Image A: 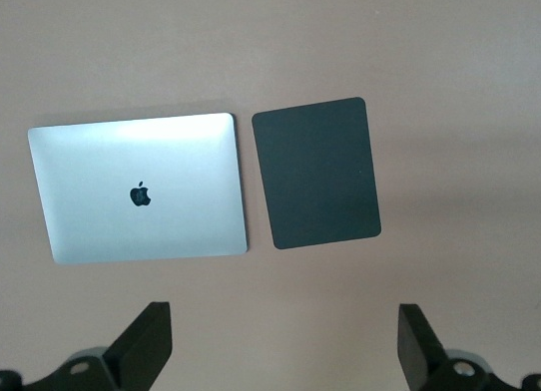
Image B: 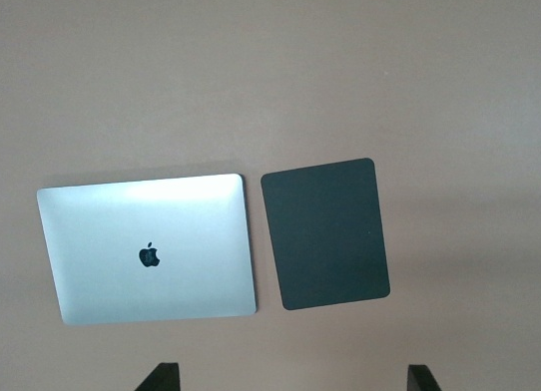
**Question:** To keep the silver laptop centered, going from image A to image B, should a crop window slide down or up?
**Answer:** Down.

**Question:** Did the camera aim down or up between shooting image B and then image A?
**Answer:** Down.

